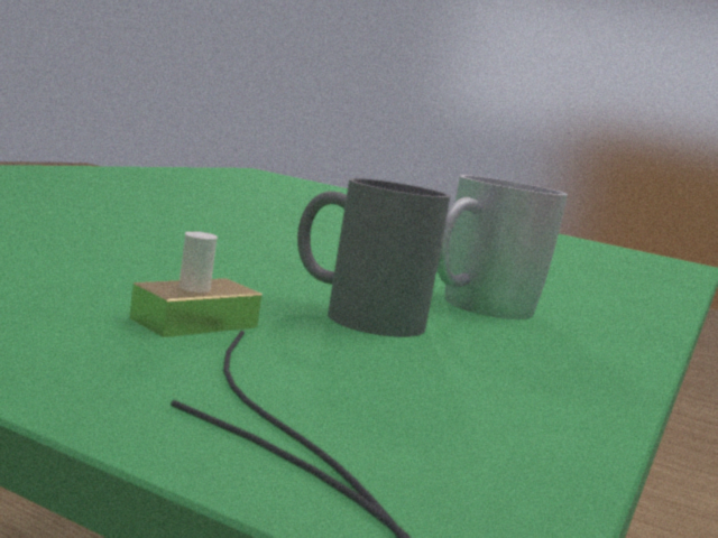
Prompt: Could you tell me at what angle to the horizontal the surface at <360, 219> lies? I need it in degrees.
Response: about 90°

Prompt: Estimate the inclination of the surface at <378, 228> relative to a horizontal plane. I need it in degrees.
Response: about 90°

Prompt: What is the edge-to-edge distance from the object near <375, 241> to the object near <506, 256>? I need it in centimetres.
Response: about 2.6 cm

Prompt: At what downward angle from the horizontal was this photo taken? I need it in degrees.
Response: about 11°

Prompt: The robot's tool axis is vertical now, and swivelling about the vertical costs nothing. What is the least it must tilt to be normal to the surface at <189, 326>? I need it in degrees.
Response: about 90°

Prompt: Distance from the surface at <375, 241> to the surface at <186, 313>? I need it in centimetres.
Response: about 13.4 cm

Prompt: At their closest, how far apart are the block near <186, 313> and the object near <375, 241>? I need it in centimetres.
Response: about 6.5 cm

